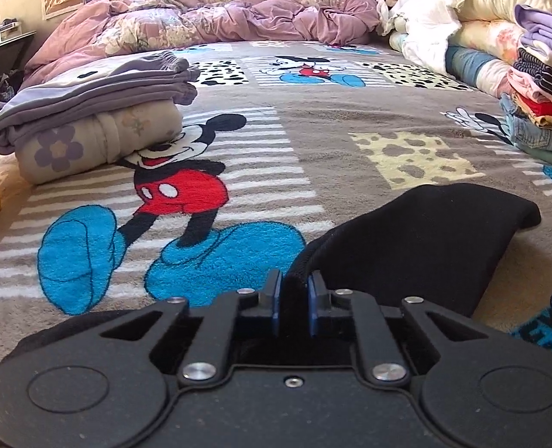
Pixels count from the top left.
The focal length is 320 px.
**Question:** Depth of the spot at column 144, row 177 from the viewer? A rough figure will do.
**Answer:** About 313 millimeters.

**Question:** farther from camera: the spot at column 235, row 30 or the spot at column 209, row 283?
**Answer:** The spot at column 235, row 30.

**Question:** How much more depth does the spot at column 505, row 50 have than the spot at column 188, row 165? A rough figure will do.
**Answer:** About 284 millimeters.

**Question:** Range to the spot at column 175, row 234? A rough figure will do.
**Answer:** About 247 millimeters.

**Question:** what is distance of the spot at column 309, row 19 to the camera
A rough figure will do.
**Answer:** About 1206 millimeters.

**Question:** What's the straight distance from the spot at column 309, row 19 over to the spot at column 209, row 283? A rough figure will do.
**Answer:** About 1380 millimeters.

